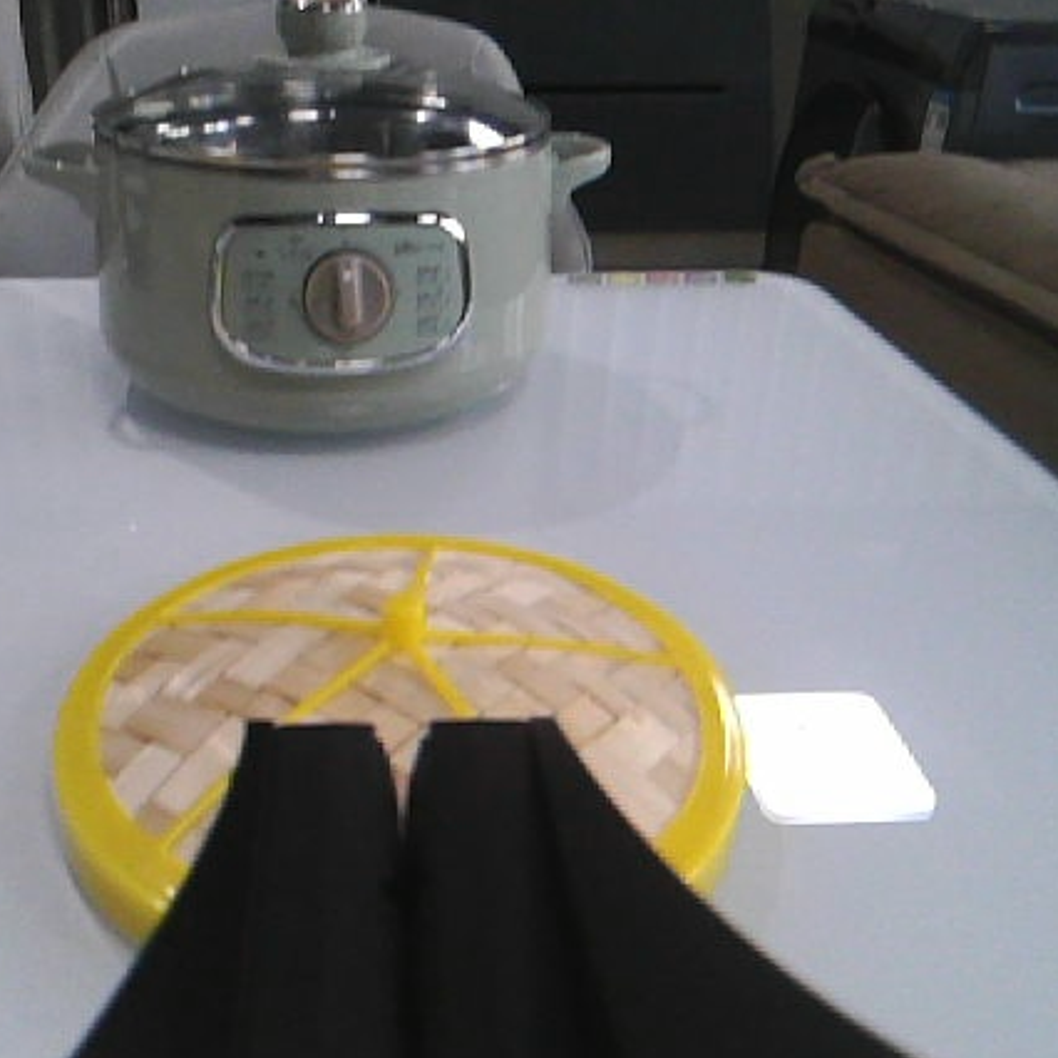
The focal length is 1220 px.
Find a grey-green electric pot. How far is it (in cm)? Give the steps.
Location: (324, 214)
Edge pixels: (95, 137), (542, 310)
Size in pixels = √((542 − 95)² + (310 − 137)²) = 479 px
Actual size ≈ 23.7 cm
Distance = focal length × actual size / size in pixels = 1220 × 23.7 / 479 = 60.4 cm
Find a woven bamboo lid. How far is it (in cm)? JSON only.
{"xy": [393, 634], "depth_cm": 39.4}
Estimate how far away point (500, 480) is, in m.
0.590
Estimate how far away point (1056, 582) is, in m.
0.514
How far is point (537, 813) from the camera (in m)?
0.100
